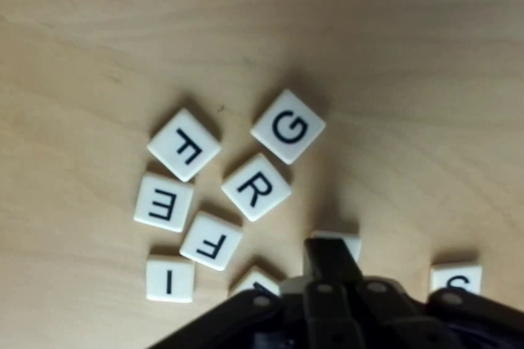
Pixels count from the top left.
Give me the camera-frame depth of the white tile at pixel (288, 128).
approximately 6.0 in

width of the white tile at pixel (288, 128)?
approximately 0.7 in

